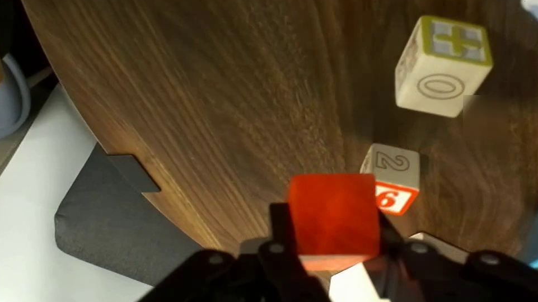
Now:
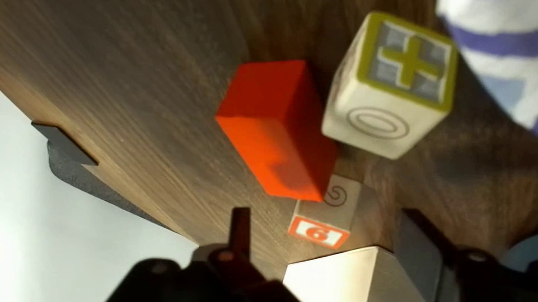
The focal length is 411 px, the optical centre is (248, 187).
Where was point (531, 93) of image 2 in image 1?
out of view
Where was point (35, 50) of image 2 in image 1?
[137, 78]
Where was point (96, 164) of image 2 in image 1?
[158, 189]
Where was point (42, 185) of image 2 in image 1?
[48, 261]
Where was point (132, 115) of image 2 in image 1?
[210, 129]
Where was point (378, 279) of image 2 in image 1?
hidden
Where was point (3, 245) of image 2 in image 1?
out of view
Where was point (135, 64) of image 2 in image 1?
[226, 78]
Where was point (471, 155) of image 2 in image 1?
[502, 116]
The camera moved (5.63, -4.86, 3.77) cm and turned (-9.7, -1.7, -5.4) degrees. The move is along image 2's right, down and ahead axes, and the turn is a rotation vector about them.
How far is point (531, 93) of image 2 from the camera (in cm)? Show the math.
Same point in image 1: out of view, so can't triangulate
Estimated depth ≈ 8.3 cm
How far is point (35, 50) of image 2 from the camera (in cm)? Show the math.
Same point in image 1: (137, 78)
Lens distortion: small
Corrected for the turn = (137, 78) rotated by (9.7, 1.7, 5.4) degrees = (158, -10)
Shift in x = 158 - 35 = 123 px
Pixels from centre = 158 - 248 = -90 px
Depth = (focal length · move right - pixels from centre · move ahead) / shift = (411 · 5.63 - (-90) · 3.77) / 123 = (2313.93 - (-339.3)) / 123 = 2653.23 / 123 = 21.6 cm
